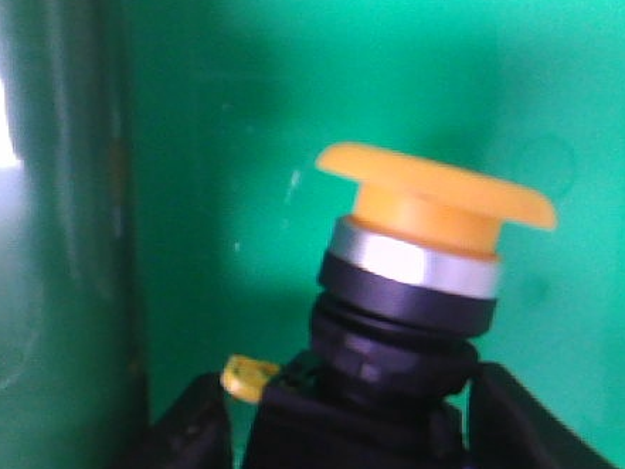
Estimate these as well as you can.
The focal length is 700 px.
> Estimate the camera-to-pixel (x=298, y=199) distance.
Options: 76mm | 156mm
156mm
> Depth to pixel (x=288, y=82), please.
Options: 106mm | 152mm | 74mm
152mm
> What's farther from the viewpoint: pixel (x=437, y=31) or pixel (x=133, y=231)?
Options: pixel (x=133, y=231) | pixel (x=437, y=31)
pixel (x=437, y=31)
